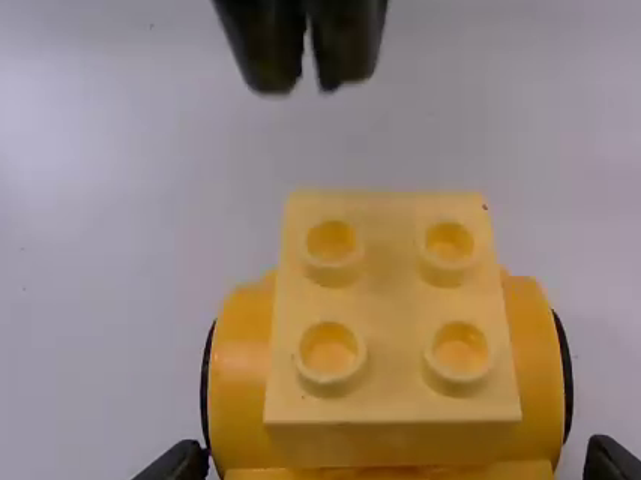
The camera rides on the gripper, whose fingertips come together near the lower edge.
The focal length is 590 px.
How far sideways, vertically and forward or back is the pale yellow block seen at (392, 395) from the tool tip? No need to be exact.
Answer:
0 cm left, 2 cm up, 1 cm back
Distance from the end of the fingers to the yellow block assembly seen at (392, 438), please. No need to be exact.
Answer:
around 2 cm
